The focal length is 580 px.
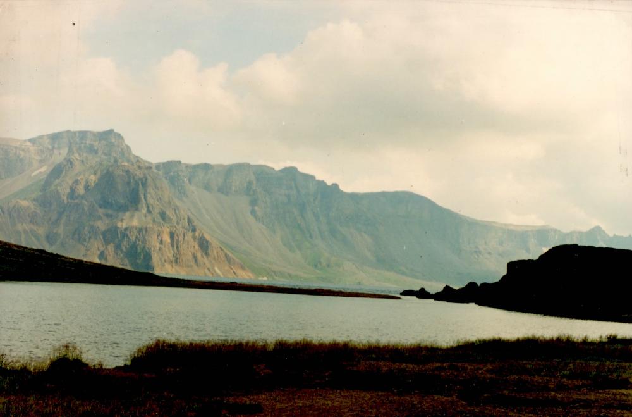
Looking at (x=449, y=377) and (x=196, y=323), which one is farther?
(x=196, y=323)

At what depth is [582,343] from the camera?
56344mm

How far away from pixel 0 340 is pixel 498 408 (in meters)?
41.6

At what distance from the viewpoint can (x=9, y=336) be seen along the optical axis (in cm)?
5203

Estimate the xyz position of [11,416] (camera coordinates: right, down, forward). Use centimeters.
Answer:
(-1090, 743, 2067)

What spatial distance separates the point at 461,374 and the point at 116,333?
38.6 metres

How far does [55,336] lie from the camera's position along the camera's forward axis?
2126 inches

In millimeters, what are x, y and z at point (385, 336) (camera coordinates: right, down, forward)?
(8653, 15819, 71688)

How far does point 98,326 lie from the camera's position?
66.4m

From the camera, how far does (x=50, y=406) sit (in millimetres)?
22453

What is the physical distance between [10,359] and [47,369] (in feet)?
32.9

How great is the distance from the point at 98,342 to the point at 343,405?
32724 millimetres

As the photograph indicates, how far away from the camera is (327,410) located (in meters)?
24.0

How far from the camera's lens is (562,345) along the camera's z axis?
52.2m

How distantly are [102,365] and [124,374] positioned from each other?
7.44 meters

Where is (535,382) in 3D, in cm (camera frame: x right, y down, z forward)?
(1225, 970, 3228)

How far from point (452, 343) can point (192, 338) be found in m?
26.5

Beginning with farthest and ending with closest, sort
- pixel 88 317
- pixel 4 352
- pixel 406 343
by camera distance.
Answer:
pixel 88 317 → pixel 406 343 → pixel 4 352

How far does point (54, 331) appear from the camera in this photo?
58.3 m

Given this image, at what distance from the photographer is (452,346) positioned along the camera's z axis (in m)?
52.7

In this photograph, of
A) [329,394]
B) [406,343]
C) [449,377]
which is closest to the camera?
[329,394]

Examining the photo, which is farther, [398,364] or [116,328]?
[116,328]

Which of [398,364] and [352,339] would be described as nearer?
[398,364]
